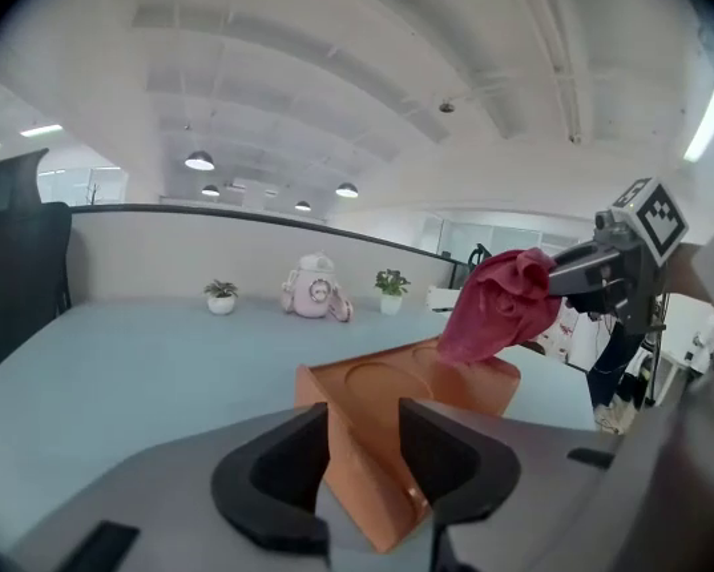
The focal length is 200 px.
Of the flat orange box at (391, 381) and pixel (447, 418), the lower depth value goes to pixel (447, 418).
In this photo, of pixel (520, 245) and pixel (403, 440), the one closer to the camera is pixel (403, 440).
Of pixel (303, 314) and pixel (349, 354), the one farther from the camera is pixel (303, 314).
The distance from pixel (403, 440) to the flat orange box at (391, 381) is 93mm.
